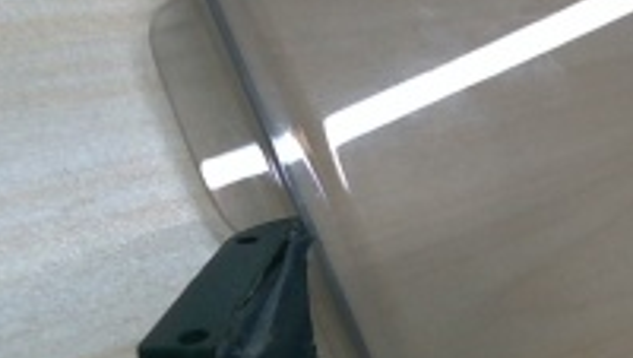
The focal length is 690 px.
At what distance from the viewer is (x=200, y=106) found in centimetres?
11.9

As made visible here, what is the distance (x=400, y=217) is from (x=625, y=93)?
0.242ft

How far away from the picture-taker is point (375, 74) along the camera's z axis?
135mm

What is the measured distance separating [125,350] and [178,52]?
1.96 inches

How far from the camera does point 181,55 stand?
0.122m

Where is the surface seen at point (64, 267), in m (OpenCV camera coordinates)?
(-0.034, 0.012, 0.102)

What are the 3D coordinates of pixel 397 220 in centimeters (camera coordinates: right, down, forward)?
(1.5, 0.7, 12.4)

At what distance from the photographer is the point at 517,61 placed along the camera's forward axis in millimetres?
149

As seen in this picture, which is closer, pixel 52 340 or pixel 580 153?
pixel 52 340

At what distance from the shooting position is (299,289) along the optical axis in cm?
8.8

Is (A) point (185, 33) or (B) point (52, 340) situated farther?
(A) point (185, 33)

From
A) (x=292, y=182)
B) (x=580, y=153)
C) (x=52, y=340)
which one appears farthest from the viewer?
(x=580, y=153)

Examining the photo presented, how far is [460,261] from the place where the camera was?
4.89 inches

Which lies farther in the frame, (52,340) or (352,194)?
(352,194)

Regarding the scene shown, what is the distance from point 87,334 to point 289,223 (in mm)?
32

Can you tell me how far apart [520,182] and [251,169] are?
55 millimetres

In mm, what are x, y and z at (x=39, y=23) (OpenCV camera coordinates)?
(-41, -24, 116)

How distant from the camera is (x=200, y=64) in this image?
0.401 ft

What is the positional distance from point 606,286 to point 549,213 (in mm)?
19

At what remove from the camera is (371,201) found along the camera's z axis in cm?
12.4

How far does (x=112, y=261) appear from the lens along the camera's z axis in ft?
0.342

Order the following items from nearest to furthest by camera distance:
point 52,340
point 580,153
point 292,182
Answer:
point 52,340 → point 292,182 → point 580,153

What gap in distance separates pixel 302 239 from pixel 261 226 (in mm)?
14
